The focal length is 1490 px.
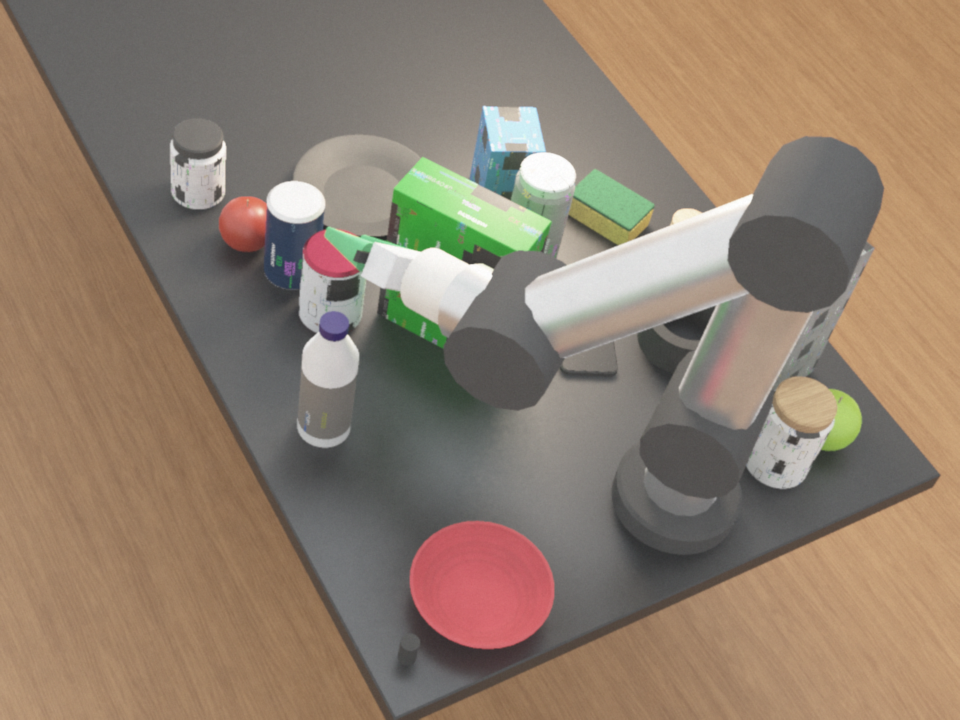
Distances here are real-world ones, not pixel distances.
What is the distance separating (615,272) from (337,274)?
1.342ft

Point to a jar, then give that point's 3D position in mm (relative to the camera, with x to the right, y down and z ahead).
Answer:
(793, 432), at (338, 78, 1606)

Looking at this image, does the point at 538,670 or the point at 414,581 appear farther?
the point at 538,670

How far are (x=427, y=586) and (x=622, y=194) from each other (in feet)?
2.047

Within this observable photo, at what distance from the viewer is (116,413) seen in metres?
2.390

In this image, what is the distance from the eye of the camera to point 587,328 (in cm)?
137.7

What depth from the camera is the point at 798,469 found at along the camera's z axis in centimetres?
165.3

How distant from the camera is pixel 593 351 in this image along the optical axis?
176.5 cm

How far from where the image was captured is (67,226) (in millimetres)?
2625

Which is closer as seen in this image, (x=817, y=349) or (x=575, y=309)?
(x=575, y=309)

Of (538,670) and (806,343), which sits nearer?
(806,343)

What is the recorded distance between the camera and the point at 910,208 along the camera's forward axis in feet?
9.734

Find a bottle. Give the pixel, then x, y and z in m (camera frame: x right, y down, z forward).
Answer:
(328,383), at (-0.157, 0.024, 1.546)

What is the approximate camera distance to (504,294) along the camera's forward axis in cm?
140.7

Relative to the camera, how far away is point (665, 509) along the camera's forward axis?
5.255ft

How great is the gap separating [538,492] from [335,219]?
17.63 inches

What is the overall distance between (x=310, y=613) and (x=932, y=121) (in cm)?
176.3

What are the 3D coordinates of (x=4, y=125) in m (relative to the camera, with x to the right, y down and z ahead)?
(-0.880, -0.434, 2.758)

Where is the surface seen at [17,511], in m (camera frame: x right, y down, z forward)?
(-0.699, 0.229, 2.252)
